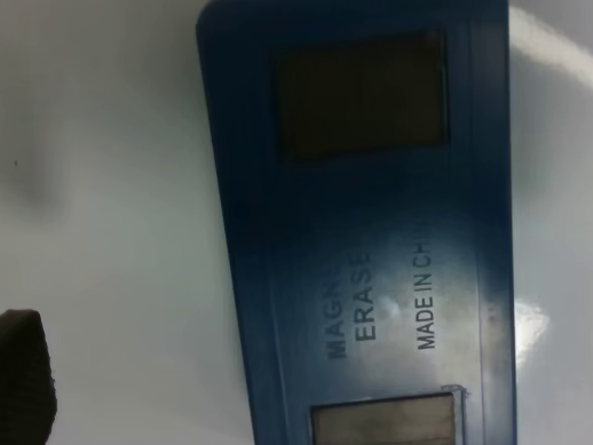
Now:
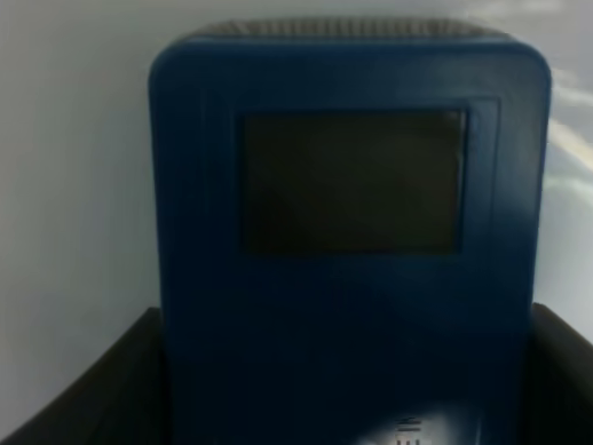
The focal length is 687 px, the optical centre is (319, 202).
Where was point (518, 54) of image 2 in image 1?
moved
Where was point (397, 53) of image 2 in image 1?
moved
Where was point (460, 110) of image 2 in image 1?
moved
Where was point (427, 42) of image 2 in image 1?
moved
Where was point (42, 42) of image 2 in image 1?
out of view
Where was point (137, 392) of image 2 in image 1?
out of view
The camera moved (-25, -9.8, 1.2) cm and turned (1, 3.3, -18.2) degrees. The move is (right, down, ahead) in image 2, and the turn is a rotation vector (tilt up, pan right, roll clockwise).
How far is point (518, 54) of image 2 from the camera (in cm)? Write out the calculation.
Same point in image 1: it moved, so can't triangulate
Estimated depth ≈ 10.0 cm
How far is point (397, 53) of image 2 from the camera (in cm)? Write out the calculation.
Same point in image 1: it moved, so can't triangulate
Estimated depth ≈ 10.0 cm
